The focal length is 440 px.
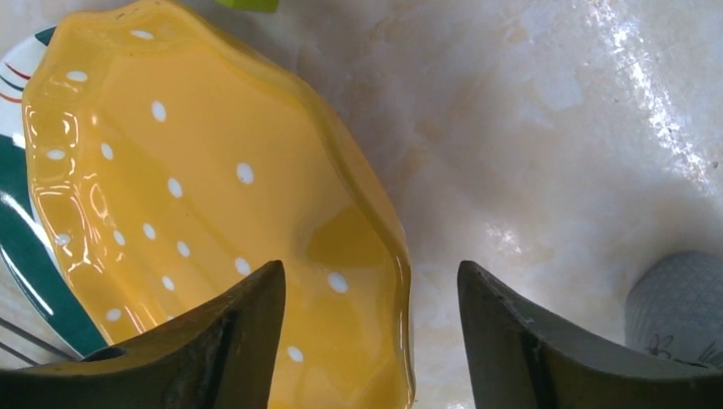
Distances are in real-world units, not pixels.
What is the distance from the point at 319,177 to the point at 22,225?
0.17 meters

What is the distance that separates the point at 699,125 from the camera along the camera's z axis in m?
0.14

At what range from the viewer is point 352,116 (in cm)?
17.9

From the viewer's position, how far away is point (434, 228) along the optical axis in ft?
0.61

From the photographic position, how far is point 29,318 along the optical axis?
29.2 centimetres

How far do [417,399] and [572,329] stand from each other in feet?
0.52

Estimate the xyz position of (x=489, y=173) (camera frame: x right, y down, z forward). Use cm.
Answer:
(5.1, -1.2, 17.0)

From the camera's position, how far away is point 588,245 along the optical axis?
169 mm

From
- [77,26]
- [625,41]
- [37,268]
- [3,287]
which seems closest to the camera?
[625,41]

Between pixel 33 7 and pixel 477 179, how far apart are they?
0.703 ft

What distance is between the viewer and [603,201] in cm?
16.1

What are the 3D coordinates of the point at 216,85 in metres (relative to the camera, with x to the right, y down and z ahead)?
(-0.049, -0.040, 0.150)

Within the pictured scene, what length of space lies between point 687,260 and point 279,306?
147 millimetres

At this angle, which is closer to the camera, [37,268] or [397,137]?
[397,137]

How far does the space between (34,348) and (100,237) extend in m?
0.17

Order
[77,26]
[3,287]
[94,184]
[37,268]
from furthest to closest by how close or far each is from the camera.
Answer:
1. [3,287]
2. [37,268]
3. [94,184]
4. [77,26]

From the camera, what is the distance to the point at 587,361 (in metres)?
0.07

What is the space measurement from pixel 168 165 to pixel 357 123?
0.07 meters

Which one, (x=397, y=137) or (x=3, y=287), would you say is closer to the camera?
(x=397, y=137)

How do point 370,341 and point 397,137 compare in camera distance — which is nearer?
point 370,341

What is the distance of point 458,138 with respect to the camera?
16.9cm

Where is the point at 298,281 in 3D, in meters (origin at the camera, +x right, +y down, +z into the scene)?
(-0.022, 0.027, 0.156)

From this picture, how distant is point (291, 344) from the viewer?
0.546 ft
